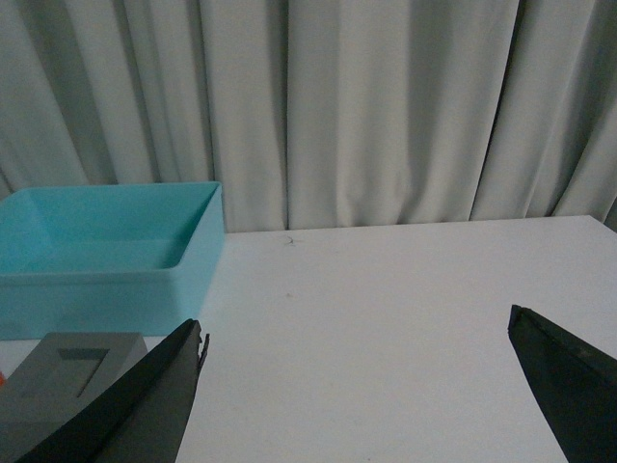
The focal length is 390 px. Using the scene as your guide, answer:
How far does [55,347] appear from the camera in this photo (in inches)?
13.32

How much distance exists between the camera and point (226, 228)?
0.649 meters

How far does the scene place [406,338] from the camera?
44.4cm

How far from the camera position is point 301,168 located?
1.952 ft

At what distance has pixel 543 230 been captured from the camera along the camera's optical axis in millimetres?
643

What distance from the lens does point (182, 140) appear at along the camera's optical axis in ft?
1.840

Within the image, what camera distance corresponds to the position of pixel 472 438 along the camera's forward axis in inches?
13.40

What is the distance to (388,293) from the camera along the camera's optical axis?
0.514m

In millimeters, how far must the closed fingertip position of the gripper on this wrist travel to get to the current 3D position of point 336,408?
306

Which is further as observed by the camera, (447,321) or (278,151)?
(278,151)

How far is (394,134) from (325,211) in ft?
0.543

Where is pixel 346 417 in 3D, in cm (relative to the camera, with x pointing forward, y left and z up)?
(36.1, -3.5, -17.1)

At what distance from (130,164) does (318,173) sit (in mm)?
287

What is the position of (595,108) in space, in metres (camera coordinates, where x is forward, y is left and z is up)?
(0.577, -0.434, 0.193)

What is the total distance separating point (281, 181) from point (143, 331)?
11.92 inches

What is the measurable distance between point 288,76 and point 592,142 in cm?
47.9

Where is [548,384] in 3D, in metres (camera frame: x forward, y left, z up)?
(0.086, -0.054, -0.034)

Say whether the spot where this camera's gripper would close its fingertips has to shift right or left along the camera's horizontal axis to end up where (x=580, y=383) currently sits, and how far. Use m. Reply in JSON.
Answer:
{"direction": "right", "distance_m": 0.047}

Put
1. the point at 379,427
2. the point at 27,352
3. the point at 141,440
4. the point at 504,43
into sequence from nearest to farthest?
the point at 141,440, the point at 379,427, the point at 27,352, the point at 504,43

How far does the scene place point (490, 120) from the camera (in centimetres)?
55.4

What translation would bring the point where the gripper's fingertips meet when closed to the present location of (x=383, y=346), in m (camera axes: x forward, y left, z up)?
(0.335, -0.076, -0.103)

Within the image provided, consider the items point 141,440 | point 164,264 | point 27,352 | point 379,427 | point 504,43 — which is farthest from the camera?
point 164,264

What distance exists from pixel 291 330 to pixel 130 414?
0.401 m

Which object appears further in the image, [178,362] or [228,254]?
[228,254]

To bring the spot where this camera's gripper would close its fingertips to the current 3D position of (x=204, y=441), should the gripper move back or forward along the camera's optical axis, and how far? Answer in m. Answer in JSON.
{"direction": "forward", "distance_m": 0.243}

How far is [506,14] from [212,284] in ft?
1.699

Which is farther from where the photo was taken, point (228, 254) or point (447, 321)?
point (228, 254)
